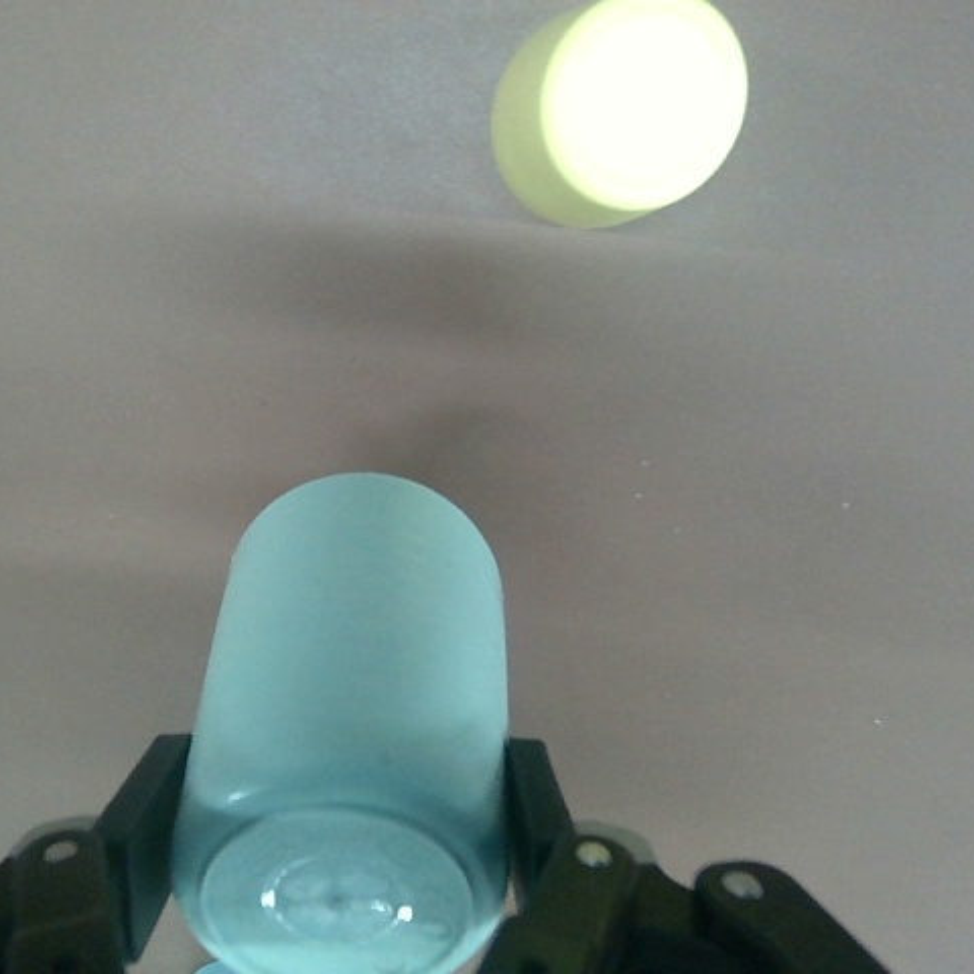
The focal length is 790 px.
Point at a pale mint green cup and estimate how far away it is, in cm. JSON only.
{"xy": [341, 843], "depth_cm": 12.0}
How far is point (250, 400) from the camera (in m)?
0.34
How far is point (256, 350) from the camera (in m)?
0.33
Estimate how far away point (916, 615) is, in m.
0.35
